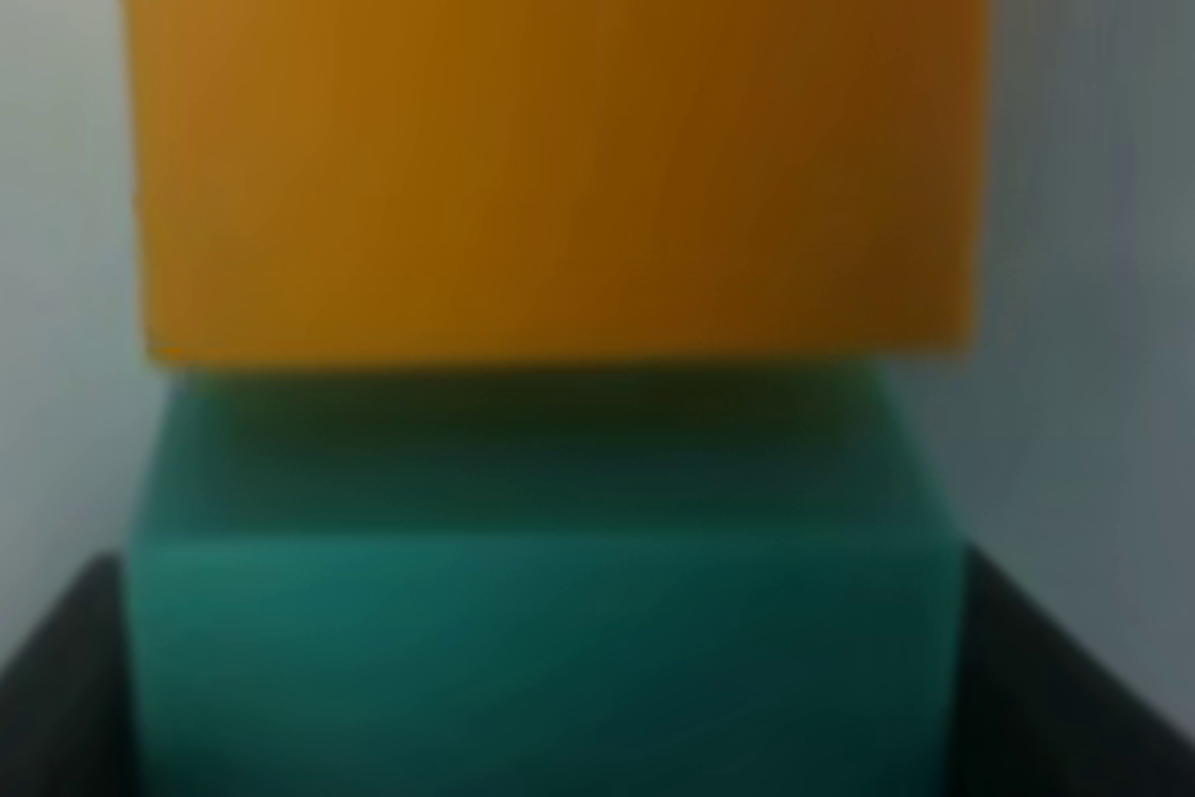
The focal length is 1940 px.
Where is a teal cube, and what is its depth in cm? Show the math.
Pixel: (533, 639)
Opposite edges: (132, 637), (957, 637)
Apparent span = 957 − 132 = 825 px
Actual span ≈ 4.1 cm
Depth = focal length × actual span ÷ apparent span = 1940 × 4.1 ÷ 825 = 9.6 cm
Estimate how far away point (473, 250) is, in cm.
9.2
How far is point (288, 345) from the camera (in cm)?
9.3
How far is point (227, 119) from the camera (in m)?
0.090
